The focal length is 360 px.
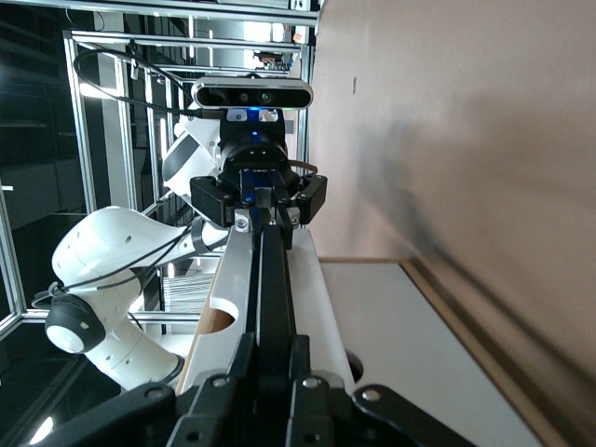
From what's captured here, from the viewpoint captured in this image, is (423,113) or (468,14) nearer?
(468,14)

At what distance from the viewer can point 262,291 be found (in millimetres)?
186

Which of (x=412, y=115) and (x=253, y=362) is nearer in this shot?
(x=253, y=362)

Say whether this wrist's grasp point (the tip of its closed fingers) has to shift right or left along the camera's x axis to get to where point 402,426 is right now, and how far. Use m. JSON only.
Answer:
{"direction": "right", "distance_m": 0.038}

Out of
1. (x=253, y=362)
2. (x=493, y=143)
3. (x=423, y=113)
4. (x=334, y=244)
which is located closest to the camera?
(x=253, y=362)

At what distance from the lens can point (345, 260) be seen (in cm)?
38.2

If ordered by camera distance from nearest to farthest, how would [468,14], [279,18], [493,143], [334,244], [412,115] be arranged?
[493,143]
[468,14]
[412,115]
[334,244]
[279,18]

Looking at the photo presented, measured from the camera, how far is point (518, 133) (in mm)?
230

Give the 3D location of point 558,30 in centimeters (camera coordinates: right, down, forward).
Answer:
(14.4, -10.9, 20.0)

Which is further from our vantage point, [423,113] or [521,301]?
[423,113]

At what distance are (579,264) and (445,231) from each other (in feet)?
0.468

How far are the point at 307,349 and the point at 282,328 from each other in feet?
0.068

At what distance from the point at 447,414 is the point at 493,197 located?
148 mm

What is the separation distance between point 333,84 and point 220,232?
48.4cm

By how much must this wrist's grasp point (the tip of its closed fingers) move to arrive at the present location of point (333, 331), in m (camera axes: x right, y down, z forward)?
(0.029, -0.002, 0.034)

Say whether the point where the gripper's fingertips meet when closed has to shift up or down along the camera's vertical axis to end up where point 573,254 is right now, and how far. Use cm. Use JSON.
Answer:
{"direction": "up", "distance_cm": 4.4}

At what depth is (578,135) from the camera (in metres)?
0.185

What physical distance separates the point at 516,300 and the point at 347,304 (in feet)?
0.400

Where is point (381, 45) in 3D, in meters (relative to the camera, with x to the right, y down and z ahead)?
(0.117, -0.259, 0.516)

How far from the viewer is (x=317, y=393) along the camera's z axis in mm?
113

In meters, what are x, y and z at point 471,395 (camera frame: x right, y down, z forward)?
(0.100, 0.099, 0.209)

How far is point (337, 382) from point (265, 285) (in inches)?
2.34

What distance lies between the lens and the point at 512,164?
0.236 m

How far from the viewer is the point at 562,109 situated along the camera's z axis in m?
0.195

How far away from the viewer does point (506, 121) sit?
0.243 meters

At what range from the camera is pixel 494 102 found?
256mm

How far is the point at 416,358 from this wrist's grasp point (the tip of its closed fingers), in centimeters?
11.8
